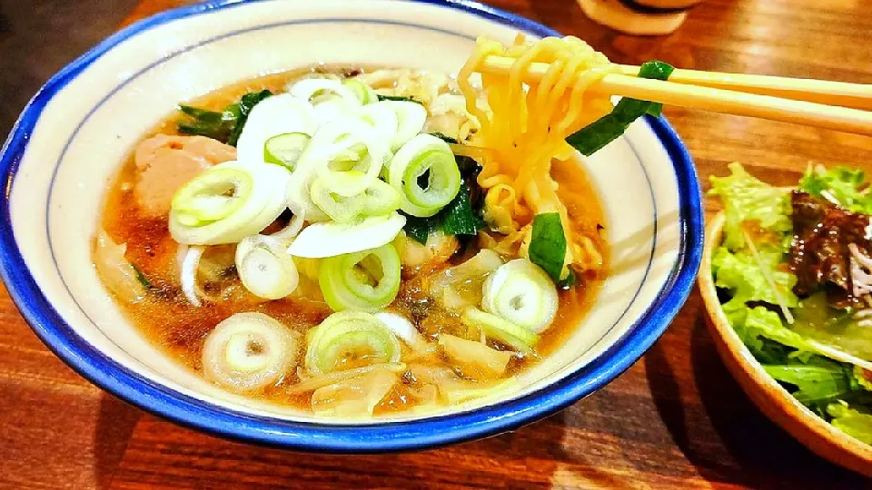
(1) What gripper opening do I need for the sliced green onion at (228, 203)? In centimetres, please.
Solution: 2.4 centimeters.
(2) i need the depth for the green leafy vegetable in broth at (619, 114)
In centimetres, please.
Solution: 24.9 centimeters.
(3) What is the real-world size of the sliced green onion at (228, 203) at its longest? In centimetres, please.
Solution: 3.9 centimeters.
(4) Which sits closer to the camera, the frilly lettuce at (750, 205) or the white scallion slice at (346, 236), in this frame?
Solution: The white scallion slice.
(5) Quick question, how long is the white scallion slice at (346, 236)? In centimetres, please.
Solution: 3.6 centimeters.
